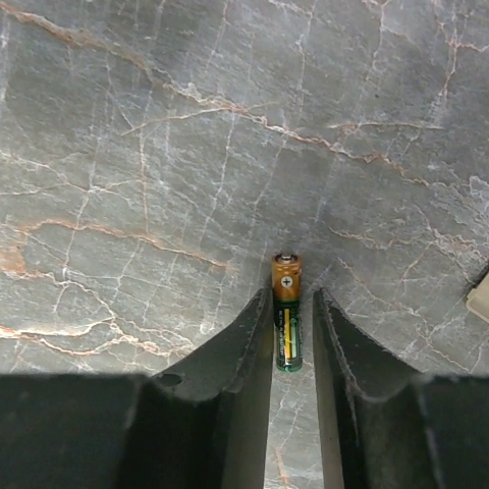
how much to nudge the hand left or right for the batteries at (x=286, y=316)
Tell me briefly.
Should be 0.2 centimetres to the left.
